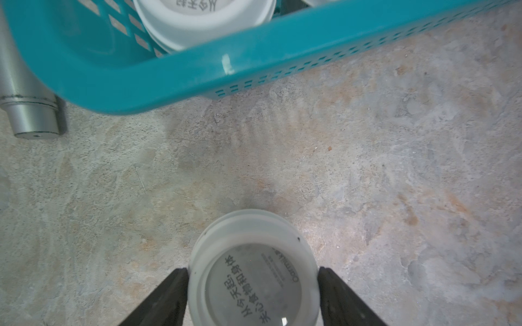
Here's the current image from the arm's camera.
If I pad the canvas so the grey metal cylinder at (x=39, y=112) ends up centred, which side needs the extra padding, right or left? left
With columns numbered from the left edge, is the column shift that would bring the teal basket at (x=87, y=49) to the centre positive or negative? positive
